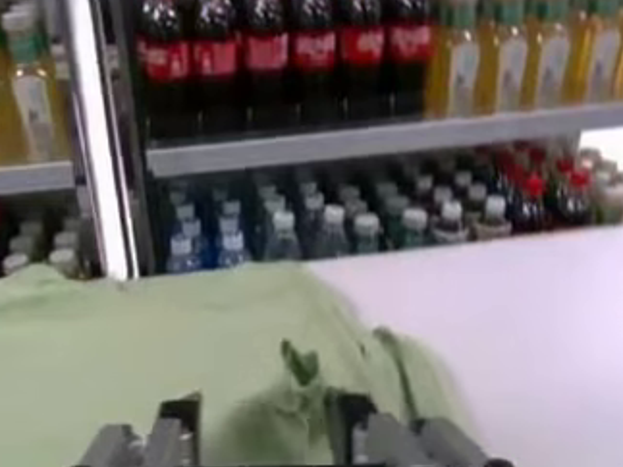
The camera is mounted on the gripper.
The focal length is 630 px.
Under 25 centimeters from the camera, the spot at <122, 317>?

No.

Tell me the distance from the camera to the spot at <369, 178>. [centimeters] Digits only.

121.7

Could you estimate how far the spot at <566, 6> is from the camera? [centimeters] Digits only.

98.1

